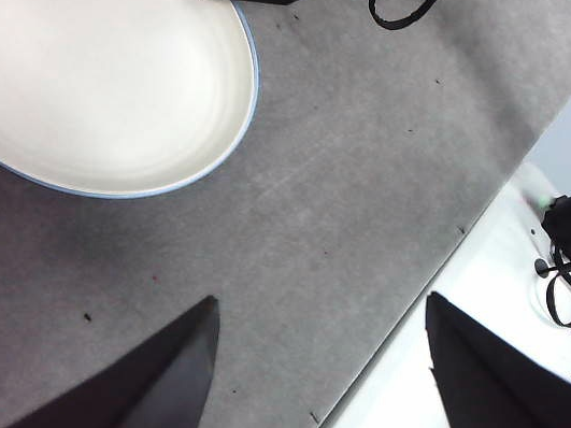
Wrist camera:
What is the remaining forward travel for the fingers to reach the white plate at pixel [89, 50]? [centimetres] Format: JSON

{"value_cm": 21.3}

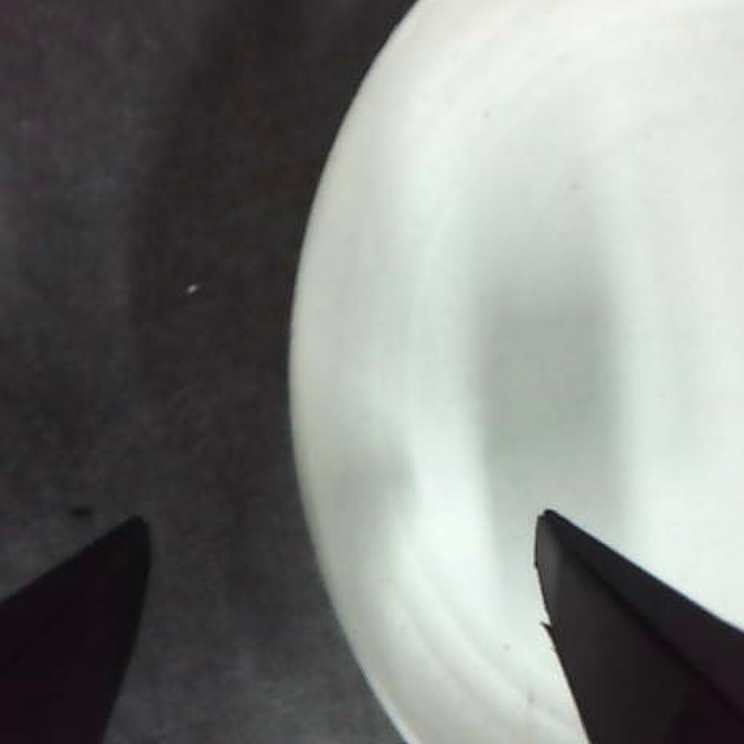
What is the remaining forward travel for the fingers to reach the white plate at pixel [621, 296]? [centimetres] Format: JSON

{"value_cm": 4.0}

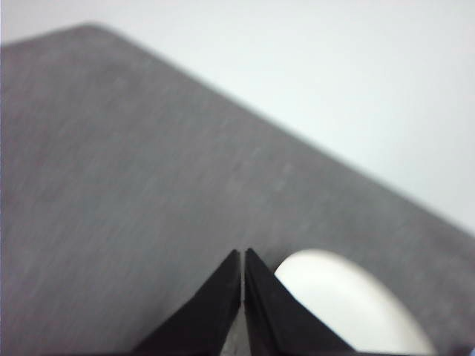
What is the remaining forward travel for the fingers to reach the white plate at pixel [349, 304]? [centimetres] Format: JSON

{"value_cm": 18.7}

